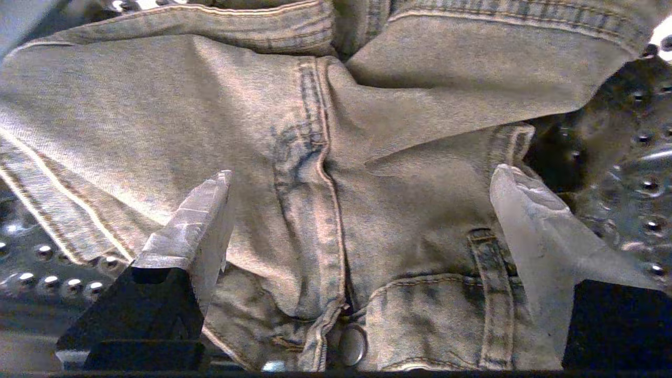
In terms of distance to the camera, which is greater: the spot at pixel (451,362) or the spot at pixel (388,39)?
The spot at pixel (388,39)

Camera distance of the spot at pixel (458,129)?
16.3 centimetres

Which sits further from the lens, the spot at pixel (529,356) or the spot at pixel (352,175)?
The spot at pixel (352,175)

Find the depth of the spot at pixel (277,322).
20.3 centimetres

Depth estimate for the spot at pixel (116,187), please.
17.0 centimetres

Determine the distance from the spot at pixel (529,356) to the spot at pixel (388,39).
17.6 centimetres

